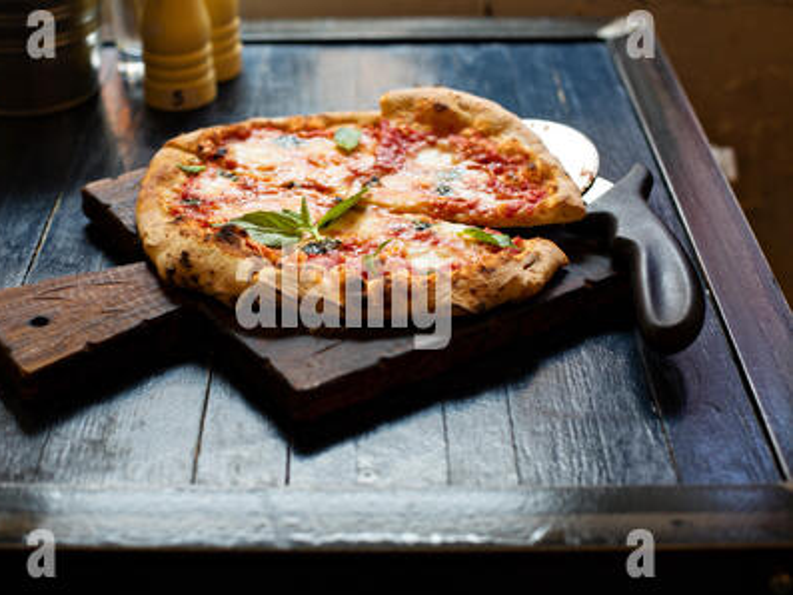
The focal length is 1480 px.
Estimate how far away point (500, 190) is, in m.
1.044
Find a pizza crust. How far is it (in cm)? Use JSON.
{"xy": [234, 252], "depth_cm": 95.9}
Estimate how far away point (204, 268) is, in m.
0.956
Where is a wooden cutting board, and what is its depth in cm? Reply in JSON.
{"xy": [262, 356], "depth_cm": 89.9}
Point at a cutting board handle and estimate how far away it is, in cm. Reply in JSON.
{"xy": [68, 320], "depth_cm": 93.9}
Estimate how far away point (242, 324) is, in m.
0.929
